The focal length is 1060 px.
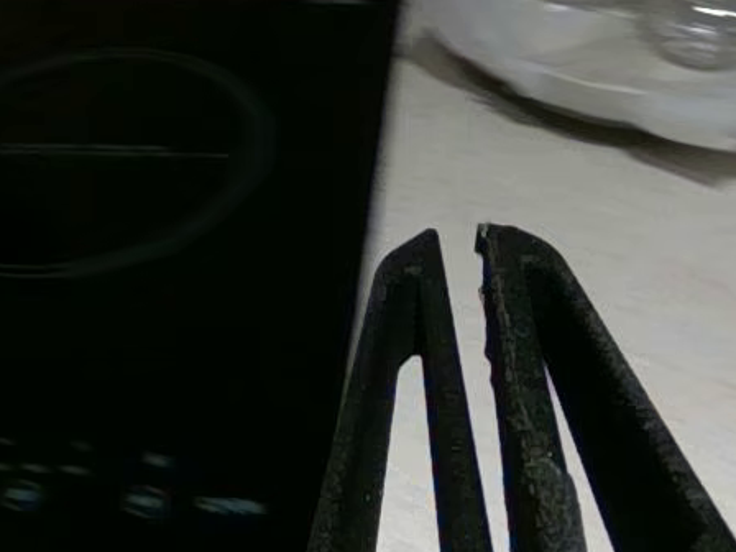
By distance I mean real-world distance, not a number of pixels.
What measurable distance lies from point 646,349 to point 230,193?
0.210 metres

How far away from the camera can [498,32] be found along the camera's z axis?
1.806 ft

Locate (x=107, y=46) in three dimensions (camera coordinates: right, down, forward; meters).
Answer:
(-0.150, -0.132, 0.616)

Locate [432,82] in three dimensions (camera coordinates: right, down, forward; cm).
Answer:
(3.5, -10.5, 57.9)

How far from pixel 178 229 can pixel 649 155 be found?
0.767 feet

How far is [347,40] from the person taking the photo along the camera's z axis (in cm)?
61.1

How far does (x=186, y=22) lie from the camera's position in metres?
0.631

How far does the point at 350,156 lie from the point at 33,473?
222 mm

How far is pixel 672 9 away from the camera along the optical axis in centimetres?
52.2

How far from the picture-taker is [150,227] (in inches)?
19.66

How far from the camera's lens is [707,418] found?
1.342ft

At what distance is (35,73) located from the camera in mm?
599

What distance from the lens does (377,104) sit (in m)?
0.564

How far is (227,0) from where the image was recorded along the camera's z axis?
0.648m

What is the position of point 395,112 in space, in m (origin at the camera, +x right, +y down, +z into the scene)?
(0.014, -0.086, 0.563)

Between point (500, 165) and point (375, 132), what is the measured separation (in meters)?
0.067
